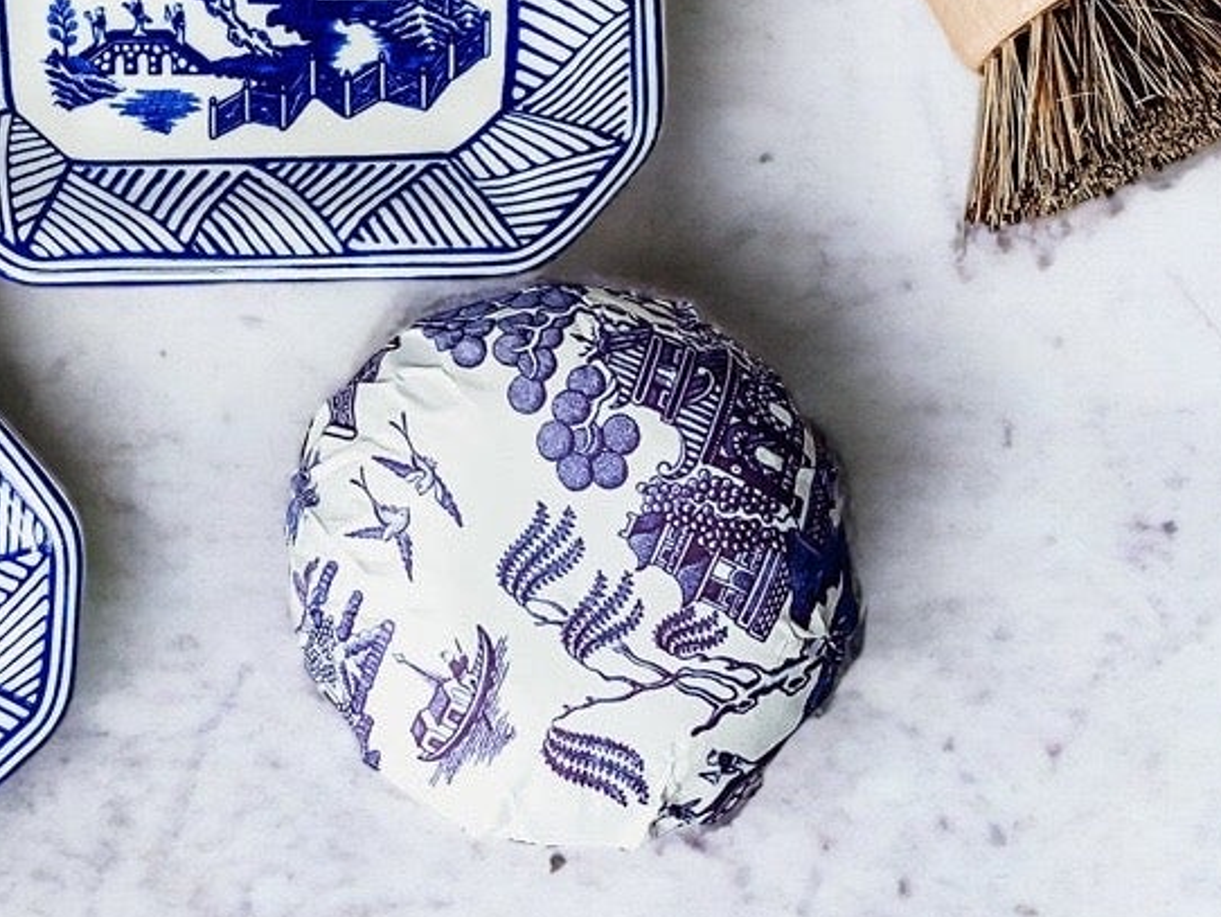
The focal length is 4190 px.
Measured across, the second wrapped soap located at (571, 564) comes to 7.1 centimetres.
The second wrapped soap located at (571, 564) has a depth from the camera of 52.0 centimetres.
